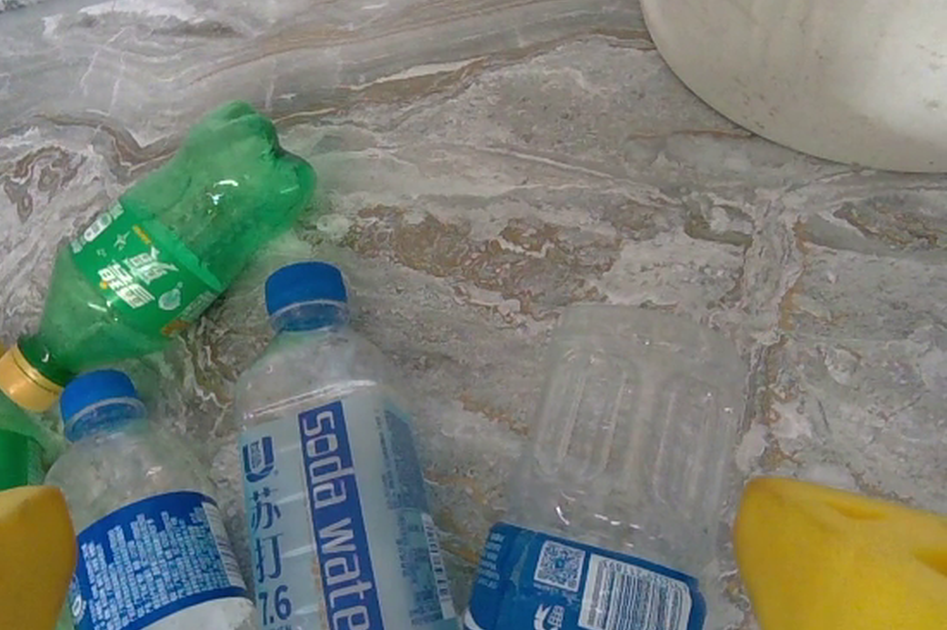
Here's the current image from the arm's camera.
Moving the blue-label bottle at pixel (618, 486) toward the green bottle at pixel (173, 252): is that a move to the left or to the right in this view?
left
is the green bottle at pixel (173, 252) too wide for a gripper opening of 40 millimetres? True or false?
true
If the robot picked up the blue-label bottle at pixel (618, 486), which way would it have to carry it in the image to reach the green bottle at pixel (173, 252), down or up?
up
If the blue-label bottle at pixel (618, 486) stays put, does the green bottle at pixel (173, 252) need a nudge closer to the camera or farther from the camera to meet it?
closer
